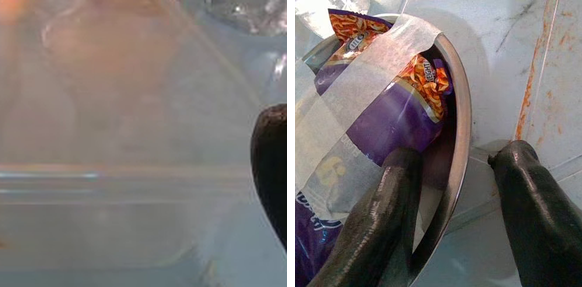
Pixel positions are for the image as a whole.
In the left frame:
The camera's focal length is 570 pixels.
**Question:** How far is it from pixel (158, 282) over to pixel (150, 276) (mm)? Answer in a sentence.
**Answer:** A straight line from pixel (158, 282) to pixel (150, 276) would be 3 mm long.

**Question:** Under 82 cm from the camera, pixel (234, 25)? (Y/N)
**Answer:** Y.

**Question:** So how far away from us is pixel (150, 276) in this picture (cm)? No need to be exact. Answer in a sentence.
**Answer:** Seen from the camera, pixel (150, 276) lies at a depth of 18 cm.

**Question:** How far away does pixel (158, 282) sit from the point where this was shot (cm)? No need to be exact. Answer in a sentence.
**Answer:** Pixel (158, 282) lies at roughly 18 cm from the camera.

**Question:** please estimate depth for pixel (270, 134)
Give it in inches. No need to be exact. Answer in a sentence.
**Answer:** Relative to the camera, pixel (270, 134) sits at a depth of 4 in.

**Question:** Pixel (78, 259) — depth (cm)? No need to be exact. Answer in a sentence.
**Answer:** From the lens, pixel (78, 259) is about 17 cm away.

